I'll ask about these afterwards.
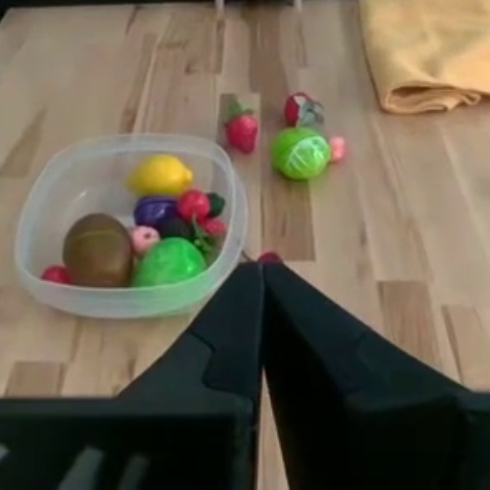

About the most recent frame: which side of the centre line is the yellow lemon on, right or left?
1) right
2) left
2)
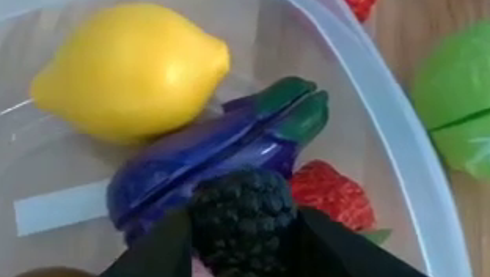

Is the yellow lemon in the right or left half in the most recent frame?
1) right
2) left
2)
